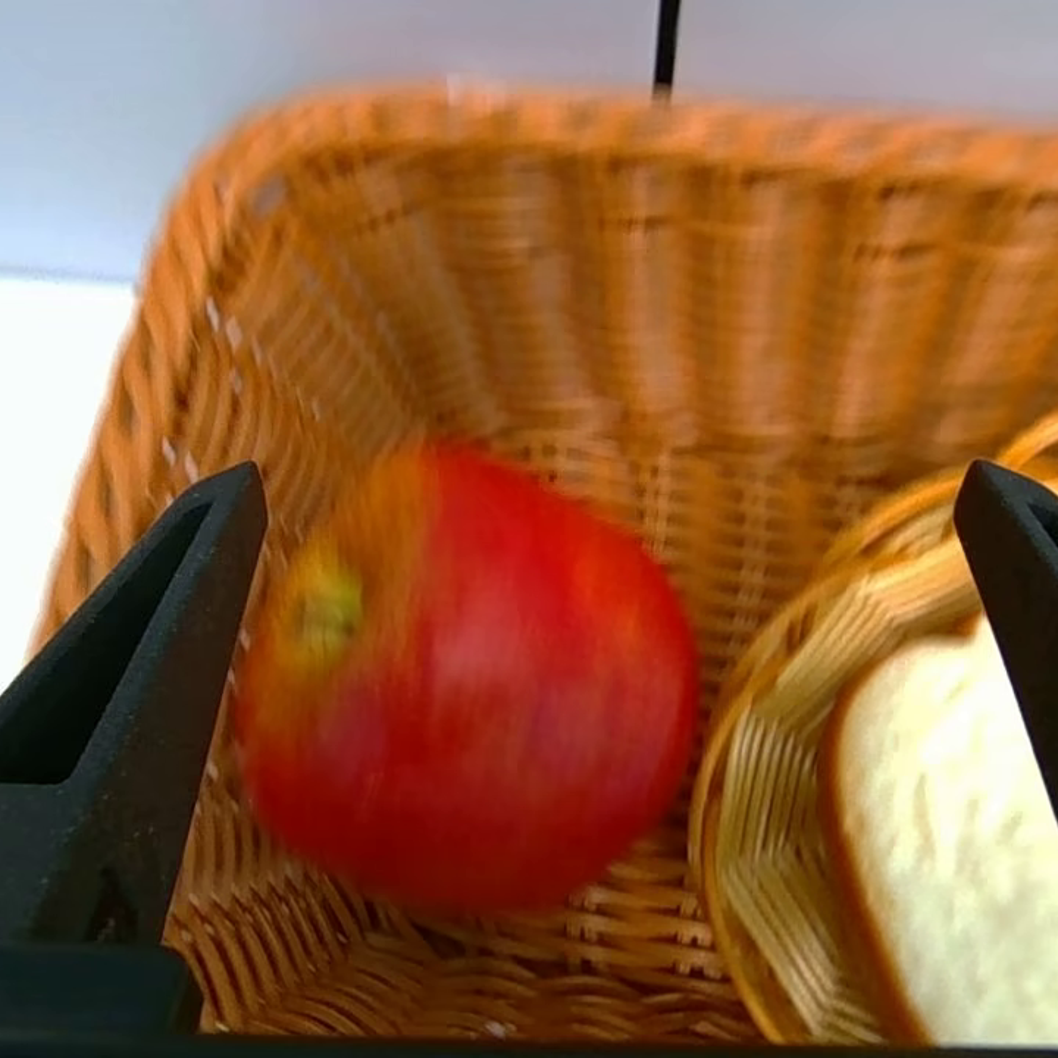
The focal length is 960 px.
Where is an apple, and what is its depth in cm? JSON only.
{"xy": [466, 682], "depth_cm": 14.0}
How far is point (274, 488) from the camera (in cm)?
19.2
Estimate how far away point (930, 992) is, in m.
0.137
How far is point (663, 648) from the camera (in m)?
0.157
